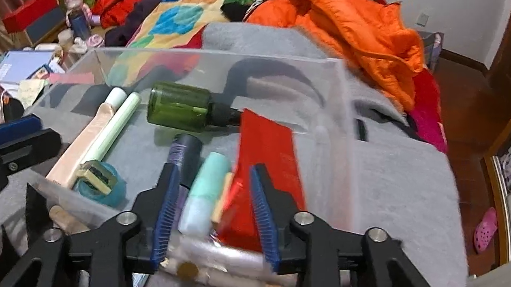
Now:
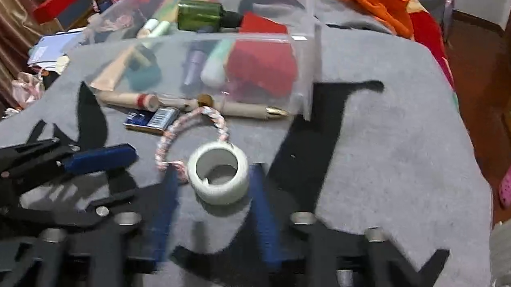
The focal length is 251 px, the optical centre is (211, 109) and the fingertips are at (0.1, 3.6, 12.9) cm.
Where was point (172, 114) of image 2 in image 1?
[138, 282]
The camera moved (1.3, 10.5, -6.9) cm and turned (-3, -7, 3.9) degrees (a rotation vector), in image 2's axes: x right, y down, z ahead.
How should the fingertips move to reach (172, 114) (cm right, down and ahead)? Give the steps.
Same point in image 1: (138, 282)
Lens distortion: too large to triangulate
Depth ≈ 22.0 cm
Right of the camera = (x − centre x) × depth / focal length = (172 − 211) × 22.0 / 251 = -3.4 cm
Down from the camera = (y − centre y) × depth / focal length = (114 − 109) × 22.0 / 251 = 0.4 cm
From the fingertips = (right, down, depth) − fingertips = (-3.4, 0.4, 22.0) − (0.1, 3.6, 12.9) = (-3.5, -3.2, 9.1) cm
Between the fingers? no
